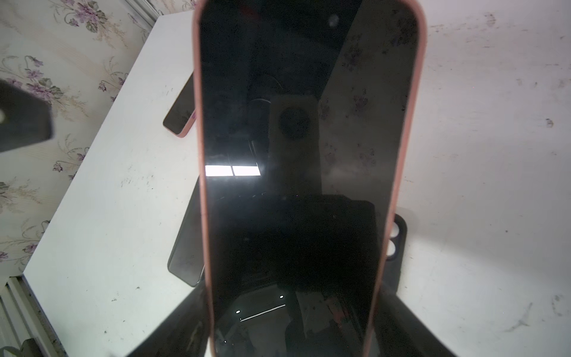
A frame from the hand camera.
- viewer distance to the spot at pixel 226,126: 2.7 inches.
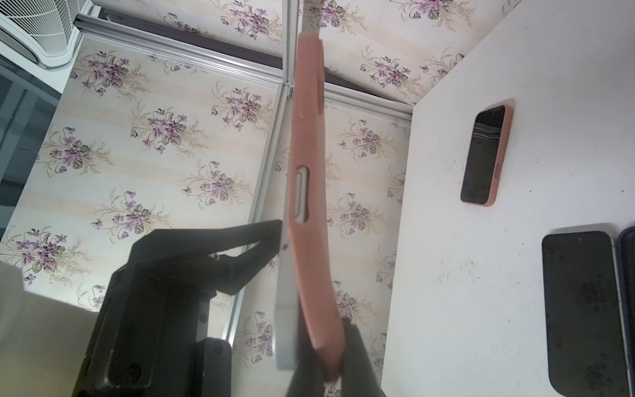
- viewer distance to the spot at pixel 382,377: 26.4 inches.
